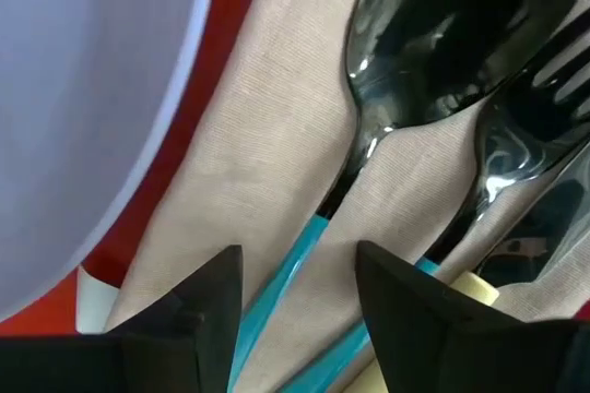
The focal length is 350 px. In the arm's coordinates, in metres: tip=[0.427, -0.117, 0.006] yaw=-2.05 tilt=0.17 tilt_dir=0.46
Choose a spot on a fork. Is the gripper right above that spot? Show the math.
Fork: at (531, 98)
Spot straight below the gripper: (299, 257)
Error right in the image ~ 0.054 m
Error up in the image ~ 0.047 m
Image right, in the arm's axes = (cos(yaw), sin(yaw)) = (cos(-2.05), sin(-2.05)) = (-0.461, -0.887)
Image up, in the arm's axes = (-sin(yaw), cos(yaw)) = (0.887, -0.461)
Move = error right * image right + error up * image up = 0.054 * (-0.461, -0.887) + 0.047 * (0.887, -0.461) = (0.017, -0.070) m
Target = tip + move = (0.427, -0.117) + (0.017, -0.070) = (0.444, -0.187) m
Length of the move = sqrt(0.017**2 + (-0.070)**2) = 0.072 m
Lined up (within 0.02 m)? 0.072 >= 0.02, so no
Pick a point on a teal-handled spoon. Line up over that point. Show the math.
Teal-handled spoon: at (389, 66)
Spot straight below the gripper: (299, 257)
Error right in the image ~ 0.020 m
Error up in the image ~ 0.054 m
Image right, in the arm's axes = (cos(yaw), sin(yaw)) = (cos(-2.05), sin(-2.05)) = (-0.461, -0.887)
Image up, in the arm's axes = (-sin(yaw), cos(yaw)) = (0.887, -0.461)
Move = error right * image right + error up * image up = 0.020 * (-0.461, -0.887) + 0.054 * (0.887, -0.461) = (0.039, -0.043) m
Target = tip + move = (0.427, -0.117) + (0.039, -0.043) = (0.466, -0.160) m
Length of the move = sqrt(0.039**2 + (-0.043)**2) = 0.058 m
Lined up before moving (within 0.02 m)? 0.058 >= 0.02, so no
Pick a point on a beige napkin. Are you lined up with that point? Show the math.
Beige napkin: at (235, 186)
Spot straight below the gripper: (299, 257)
Error right in the image ~ -0.018 m
Error up in the image ~ 0.023 m
Image right, in the arm's axes = (cos(yaw), sin(yaw)) = (cos(-2.05), sin(-2.05)) = (-0.461, -0.887)
Image up, in the arm's axes = (-sin(yaw), cos(yaw)) = (0.887, -0.461)
Move = error right * image right + error up * image up = -0.018 * (-0.461, -0.887) + 0.023 * (0.887, -0.461) = (0.029, 0.005) m
Target = tip + move = (0.427, -0.117) + (0.029, 0.005) = (0.456, -0.112) m
Length of the move = sqrt(0.029**2 + 0.005**2) = 0.029 m
Lined up (within 0.02 m)? 0.029 >= 0.02, so no
